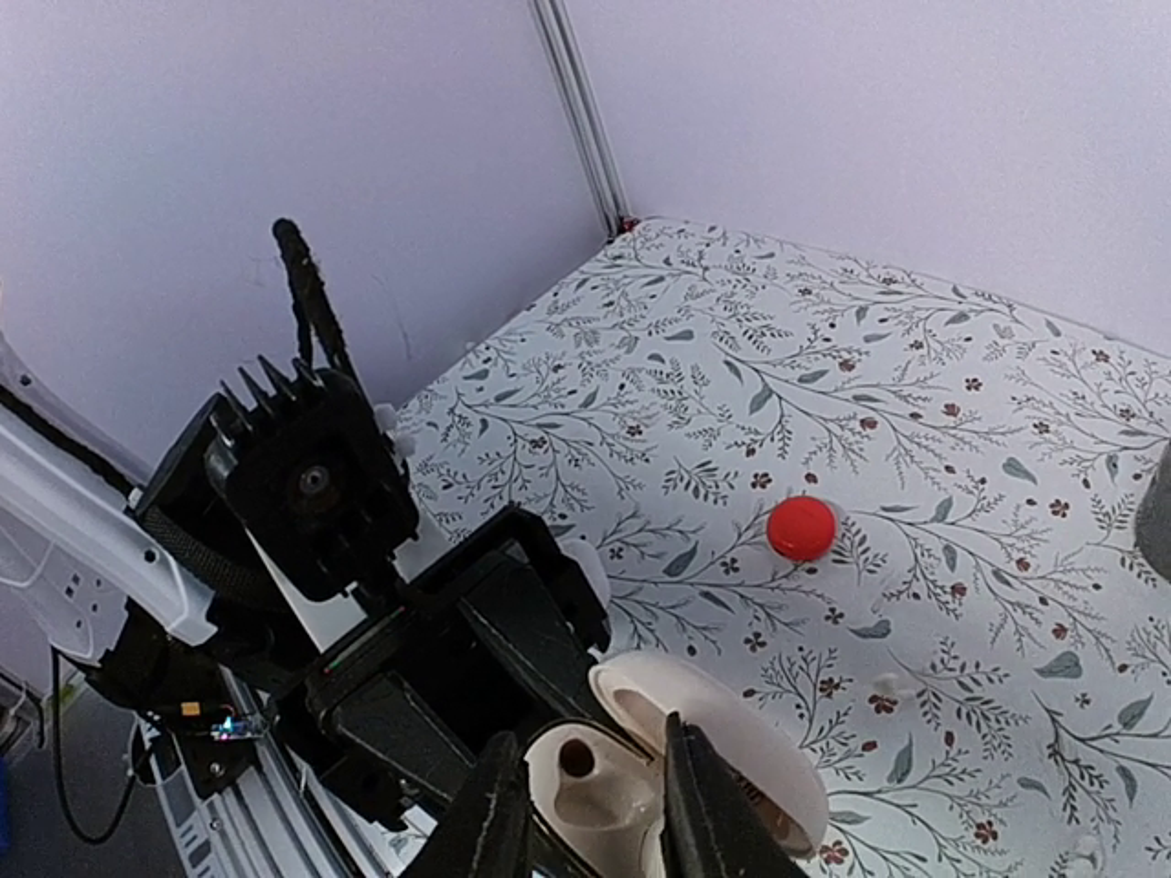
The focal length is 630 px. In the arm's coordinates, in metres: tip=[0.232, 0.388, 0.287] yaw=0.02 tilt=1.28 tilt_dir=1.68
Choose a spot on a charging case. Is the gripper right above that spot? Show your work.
Charging case: pixel (595, 787)
Going straight down, the gripper lands at: (614, 771)
Offset right in the picture ≈ -0.004 m
Offset up in the picture ≈ -0.002 m
Picture right, in the arm's axes = (cos(yaw), sin(yaw)) = (cos(0.02), sin(0.02)) = (1.000, 0.020)
Picture up, in the arm's axes = (-sin(yaw), cos(yaw)) = (-0.020, 1.000)
Move = offset right × picture right + offset up × picture up = -0.004 × (1.000, 0.020) + (-0.002) × (-0.020, 1.000) = (-0.004, -0.002) m
Target = tip + move = (0.232, 0.388) + (-0.004, -0.002) = (0.228, 0.386) m
Length of the move = √((-0.004)² + (-0.002)²) = 0.004 m
Lined up (within 0.02 m)? 0.004 < 0.02, so yes
